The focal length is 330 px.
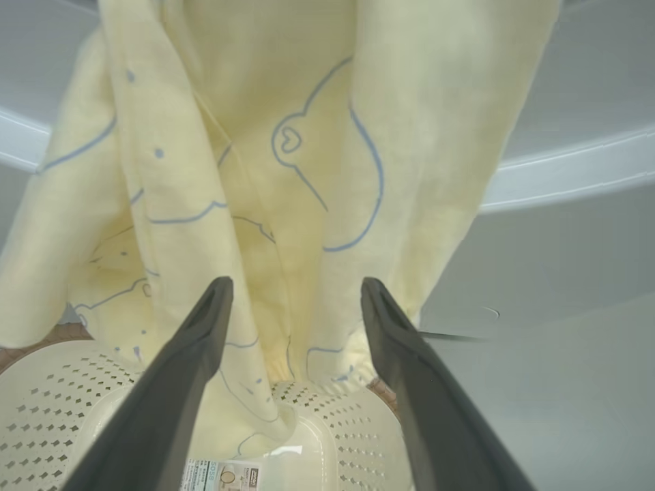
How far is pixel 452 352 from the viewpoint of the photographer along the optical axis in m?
0.431

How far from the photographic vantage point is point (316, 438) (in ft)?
0.847

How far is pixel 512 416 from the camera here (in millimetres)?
405

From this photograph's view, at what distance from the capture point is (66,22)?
12.2 cm

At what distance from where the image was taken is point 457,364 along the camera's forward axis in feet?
1.386

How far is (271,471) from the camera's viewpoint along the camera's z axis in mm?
243
